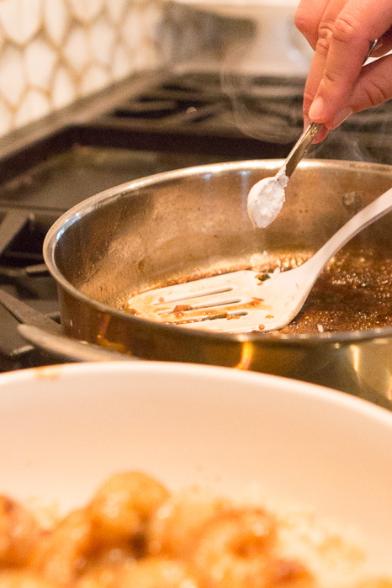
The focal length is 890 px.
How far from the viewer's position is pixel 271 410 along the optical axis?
42cm

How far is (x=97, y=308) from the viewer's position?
49 centimetres

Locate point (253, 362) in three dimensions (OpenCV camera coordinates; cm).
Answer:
(3, 4, 46)

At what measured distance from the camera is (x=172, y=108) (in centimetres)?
137

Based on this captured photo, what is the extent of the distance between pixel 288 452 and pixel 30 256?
50 cm

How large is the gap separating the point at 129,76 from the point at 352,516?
1296 mm

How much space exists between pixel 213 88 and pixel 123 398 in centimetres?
111

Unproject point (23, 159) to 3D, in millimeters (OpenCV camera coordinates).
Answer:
(-214, -165, 1134)

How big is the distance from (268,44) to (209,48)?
0.33 metres

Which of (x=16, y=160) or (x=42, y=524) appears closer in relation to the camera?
(x=42, y=524)

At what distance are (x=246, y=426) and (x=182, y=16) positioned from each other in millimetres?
1482

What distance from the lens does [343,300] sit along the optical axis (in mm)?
721

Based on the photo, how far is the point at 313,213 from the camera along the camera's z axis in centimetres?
81

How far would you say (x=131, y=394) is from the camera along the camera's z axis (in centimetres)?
43

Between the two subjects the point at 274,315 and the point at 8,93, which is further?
the point at 8,93

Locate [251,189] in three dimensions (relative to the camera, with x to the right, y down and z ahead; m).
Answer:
(0.05, -0.09, 0.78)

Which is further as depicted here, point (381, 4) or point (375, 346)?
point (381, 4)

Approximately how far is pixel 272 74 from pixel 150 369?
1172 mm

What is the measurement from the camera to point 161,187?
2.48 feet

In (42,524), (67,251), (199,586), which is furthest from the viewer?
(67,251)

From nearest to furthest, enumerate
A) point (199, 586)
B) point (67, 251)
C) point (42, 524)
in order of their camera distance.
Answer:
point (199, 586) < point (42, 524) < point (67, 251)

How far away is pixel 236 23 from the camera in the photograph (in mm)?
1984

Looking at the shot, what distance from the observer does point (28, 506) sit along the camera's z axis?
431mm
